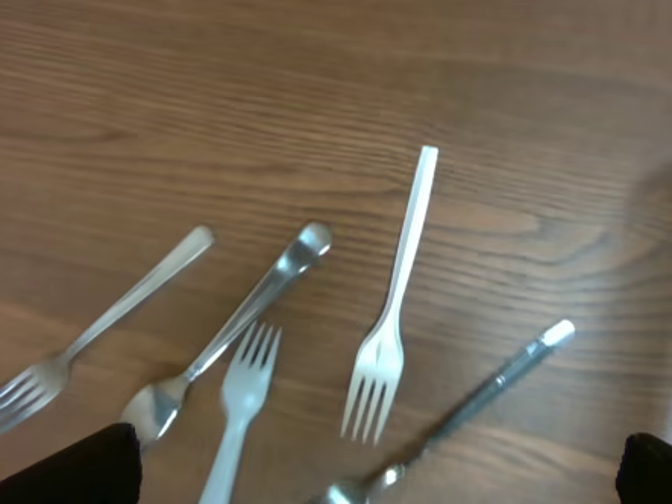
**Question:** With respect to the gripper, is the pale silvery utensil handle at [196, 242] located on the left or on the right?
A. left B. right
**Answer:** A

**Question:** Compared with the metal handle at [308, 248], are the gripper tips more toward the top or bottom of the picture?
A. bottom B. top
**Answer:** A

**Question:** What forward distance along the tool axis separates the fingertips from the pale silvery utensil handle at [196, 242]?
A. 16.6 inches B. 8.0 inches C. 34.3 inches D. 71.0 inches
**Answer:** B

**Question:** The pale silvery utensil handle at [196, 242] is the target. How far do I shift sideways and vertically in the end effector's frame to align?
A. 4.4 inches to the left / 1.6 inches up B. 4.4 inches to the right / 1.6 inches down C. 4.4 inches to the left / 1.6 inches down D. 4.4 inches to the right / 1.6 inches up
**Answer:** C

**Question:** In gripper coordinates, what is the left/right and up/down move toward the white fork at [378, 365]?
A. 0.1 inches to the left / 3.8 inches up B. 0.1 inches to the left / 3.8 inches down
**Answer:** B

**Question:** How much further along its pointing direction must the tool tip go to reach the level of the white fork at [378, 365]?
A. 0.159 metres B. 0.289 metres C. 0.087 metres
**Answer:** A

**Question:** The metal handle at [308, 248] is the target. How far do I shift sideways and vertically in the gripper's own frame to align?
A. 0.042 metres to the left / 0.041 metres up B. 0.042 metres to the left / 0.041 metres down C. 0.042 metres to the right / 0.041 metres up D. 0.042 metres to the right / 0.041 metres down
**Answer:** B

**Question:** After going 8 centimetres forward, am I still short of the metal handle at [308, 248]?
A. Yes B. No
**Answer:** A

